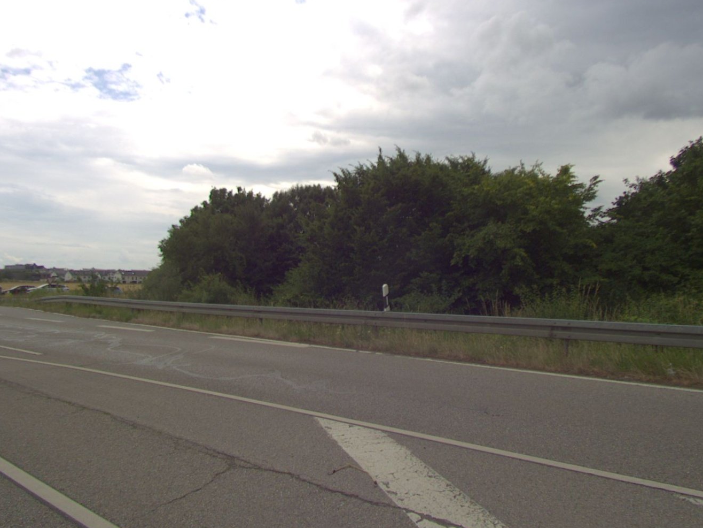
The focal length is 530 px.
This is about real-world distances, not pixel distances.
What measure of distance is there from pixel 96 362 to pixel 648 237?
16.7m

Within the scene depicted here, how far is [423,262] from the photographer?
1878cm

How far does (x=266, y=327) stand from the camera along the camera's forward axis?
13613 mm

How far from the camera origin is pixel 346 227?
69.4 feet

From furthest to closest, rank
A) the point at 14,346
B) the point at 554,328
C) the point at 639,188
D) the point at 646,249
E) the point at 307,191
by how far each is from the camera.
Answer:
the point at 307,191, the point at 639,188, the point at 646,249, the point at 14,346, the point at 554,328

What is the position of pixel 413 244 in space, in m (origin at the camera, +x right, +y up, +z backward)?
(2.21, 0.68, -19.43)

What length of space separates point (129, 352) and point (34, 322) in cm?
1098

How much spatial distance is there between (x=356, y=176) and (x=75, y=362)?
1432cm

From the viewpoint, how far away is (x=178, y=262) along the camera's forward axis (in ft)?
92.2

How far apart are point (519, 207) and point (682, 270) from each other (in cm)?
516

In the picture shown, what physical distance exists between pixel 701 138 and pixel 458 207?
9998 mm

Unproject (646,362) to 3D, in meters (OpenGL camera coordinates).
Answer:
(4.34, -1.42, -8.18)

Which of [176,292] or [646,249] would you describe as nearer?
[646,249]

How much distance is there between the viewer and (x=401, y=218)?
2074 cm

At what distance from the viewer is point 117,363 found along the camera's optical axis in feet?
30.4

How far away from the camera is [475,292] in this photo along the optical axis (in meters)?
21.5

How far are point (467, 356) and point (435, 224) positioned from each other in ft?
36.6

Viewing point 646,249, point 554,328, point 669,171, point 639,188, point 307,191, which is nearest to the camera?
point 554,328

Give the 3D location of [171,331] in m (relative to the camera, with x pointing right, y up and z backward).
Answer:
(-5.23, -1.92, -15.13)

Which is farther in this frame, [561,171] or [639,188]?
[639,188]

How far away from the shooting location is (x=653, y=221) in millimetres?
17959

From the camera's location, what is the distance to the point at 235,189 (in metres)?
45.1

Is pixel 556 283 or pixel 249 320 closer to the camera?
pixel 249 320
